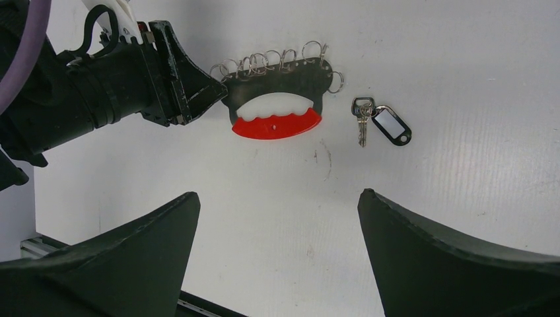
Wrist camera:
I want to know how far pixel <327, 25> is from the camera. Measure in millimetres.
312 millimetres, roughly.
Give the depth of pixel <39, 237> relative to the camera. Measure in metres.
Maybe 0.637 metres.
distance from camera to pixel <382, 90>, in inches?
Looks like 11.6 inches.
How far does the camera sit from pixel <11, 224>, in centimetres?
Depth: 60.6 centimetres.
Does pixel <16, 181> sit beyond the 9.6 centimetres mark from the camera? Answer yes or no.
yes
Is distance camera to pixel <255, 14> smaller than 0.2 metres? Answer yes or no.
no
